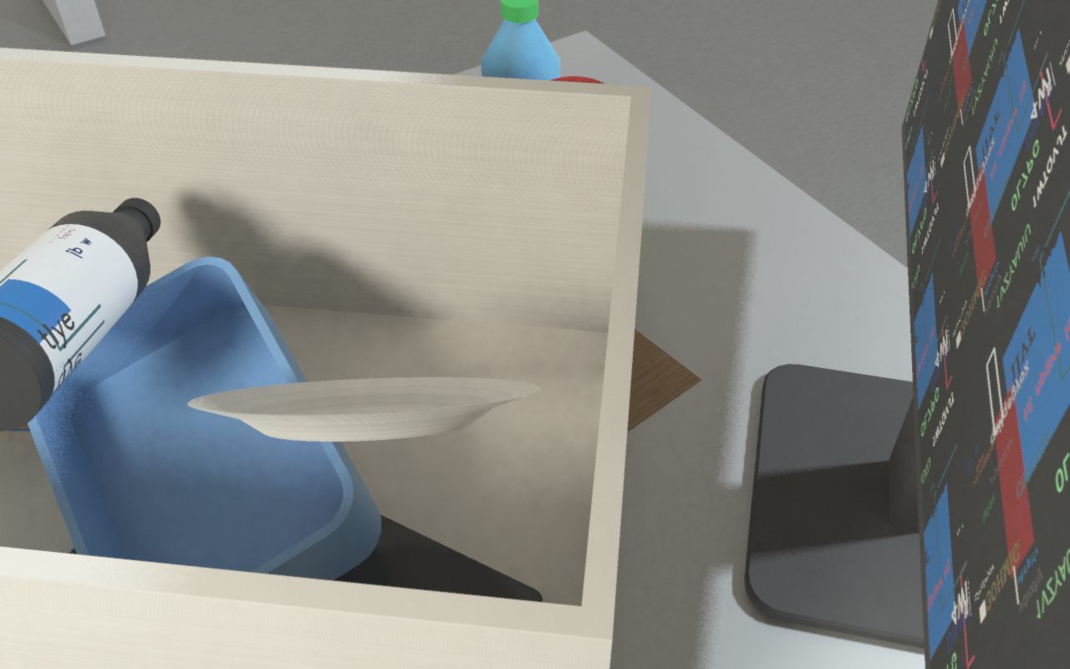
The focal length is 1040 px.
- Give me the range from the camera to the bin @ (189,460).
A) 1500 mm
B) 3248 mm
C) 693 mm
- C)
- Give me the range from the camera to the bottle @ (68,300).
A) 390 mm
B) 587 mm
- B)
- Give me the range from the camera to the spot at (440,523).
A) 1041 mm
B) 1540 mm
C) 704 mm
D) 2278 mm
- C)
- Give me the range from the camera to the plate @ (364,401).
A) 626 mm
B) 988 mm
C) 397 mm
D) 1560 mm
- A)
